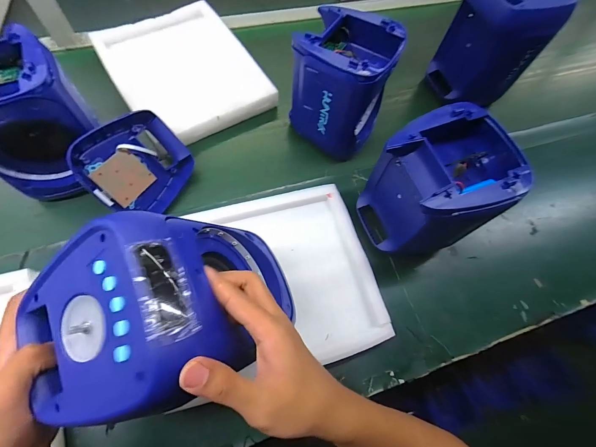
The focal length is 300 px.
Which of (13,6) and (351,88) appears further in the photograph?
(13,6)

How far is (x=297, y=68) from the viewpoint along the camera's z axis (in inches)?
20.96

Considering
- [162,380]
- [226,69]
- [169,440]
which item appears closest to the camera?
[162,380]

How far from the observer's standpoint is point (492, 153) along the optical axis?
454 millimetres

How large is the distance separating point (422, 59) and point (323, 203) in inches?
28.20

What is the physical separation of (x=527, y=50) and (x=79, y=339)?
0.88 metres

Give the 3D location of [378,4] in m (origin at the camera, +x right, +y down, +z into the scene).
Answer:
(0.265, -0.715, 0.982)

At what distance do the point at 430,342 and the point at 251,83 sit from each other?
64.6cm

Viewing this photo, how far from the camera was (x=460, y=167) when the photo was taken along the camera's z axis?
425mm

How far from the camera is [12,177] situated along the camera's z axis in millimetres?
505

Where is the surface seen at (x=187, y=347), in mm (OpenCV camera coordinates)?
(-84, 94, 226)

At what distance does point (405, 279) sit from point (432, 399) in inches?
31.18

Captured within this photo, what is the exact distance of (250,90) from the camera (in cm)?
68.0

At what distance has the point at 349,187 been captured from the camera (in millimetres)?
638

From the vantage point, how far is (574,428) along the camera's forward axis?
1052 mm

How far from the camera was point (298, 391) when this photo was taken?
239mm

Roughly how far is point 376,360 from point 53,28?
3.186 feet

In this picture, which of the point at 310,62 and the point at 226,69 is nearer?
the point at 310,62

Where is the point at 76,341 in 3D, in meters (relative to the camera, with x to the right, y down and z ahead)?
(-0.183, 0.097, 0.248)

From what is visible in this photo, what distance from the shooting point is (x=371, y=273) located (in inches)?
19.99

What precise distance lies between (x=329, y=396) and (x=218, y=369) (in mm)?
111

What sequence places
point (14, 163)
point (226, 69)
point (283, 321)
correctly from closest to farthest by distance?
point (283, 321), point (14, 163), point (226, 69)

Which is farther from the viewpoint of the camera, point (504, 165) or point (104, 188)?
point (104, 188)
